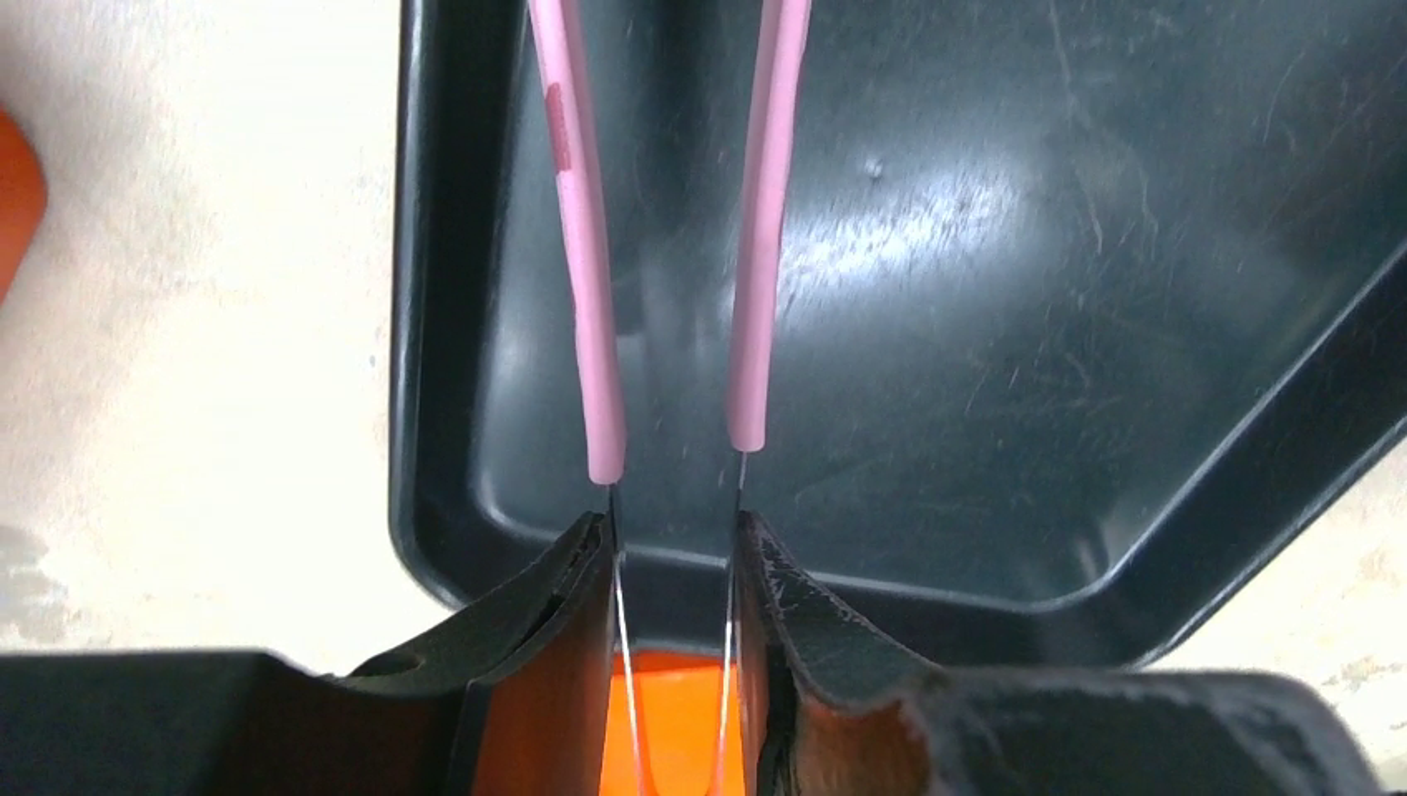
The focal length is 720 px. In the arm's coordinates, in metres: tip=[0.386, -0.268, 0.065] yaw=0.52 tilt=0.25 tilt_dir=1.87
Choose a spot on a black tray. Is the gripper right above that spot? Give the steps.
Black tray: at (1092, 360)
Spot straight below the gripper: (674, 398)
Gap right in the image: about 0.110 m
Gap up in the image: about 0.009 m
Image right, in the arm's axes = (cos(yaw), sin(yaw)) = (cos(0.52), sin(0.52)) = (0.868, 0.497)
Image up, in the arm's axes = (-sin(yaw), cos(yaw)) = (-0.497, 0.868)
Move = gap right * image right + gap up * image up = 0.110 * (0.868, 0.497) + 0.009 * (-0.497, 0.868) = (0.091, 0.062) m
New position = tip + move = (0.386, -0.268) + (0.091, 0.062) = (0.477, -0.206) m
Distance to move = sqrt(0.091^2 + 0.062^2) = 0.110 m
Lined up (within 0.02 m)? 0.110 >= 0.02, so no
